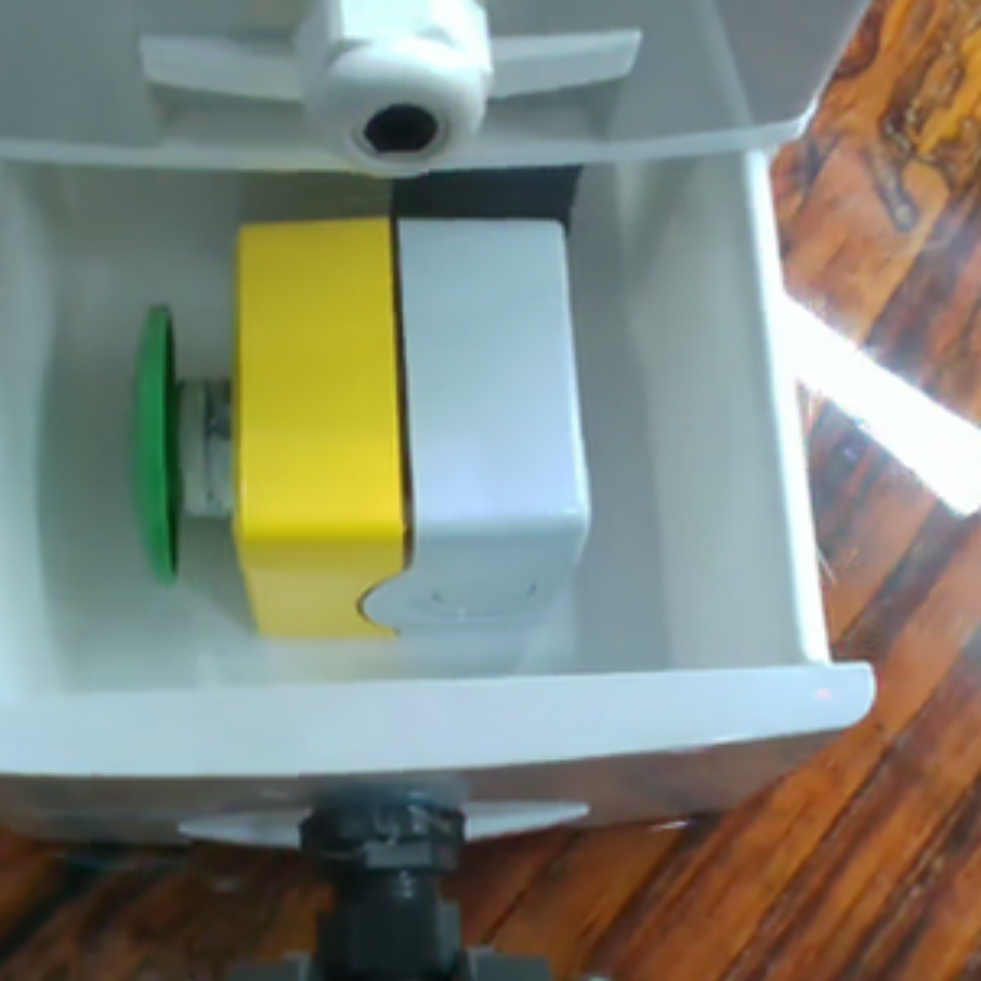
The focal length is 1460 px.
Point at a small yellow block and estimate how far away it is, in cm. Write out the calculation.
Location: (319, 378)
Endpoints: (319, 222), (319, 635)
Size in the image = 635 − 222 = 413 px
Actual size ≈ 8.4 cm
Depth = focal length × actual size ÷ size in the image = 1460 × 8.4 ÷ 413 = 29.7 cm
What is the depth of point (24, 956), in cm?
32.3
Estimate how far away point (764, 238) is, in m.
0.274
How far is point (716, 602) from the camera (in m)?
0.294
